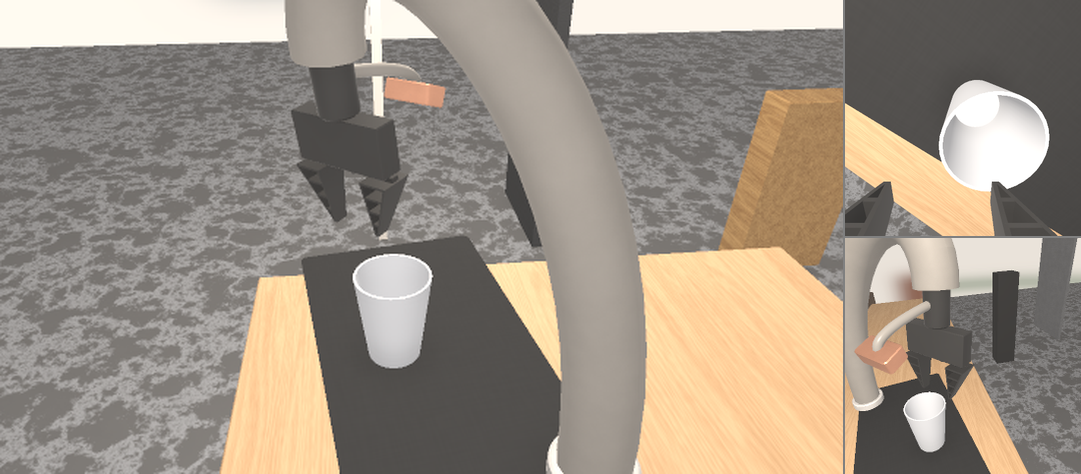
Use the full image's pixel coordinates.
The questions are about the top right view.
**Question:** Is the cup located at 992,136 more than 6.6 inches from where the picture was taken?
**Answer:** yes

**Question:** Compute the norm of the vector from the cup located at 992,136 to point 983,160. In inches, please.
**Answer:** They're about 1.7 inches apart.

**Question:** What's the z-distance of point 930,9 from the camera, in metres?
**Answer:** Depth: 0.257 metres.

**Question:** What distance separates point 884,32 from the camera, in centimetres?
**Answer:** Roughly 26.1 centimetres from the viewpoint.

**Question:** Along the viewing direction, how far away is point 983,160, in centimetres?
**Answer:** Estimated at 24.4 centimetres.

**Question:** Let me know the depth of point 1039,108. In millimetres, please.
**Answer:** 309 millimetres from the camera.

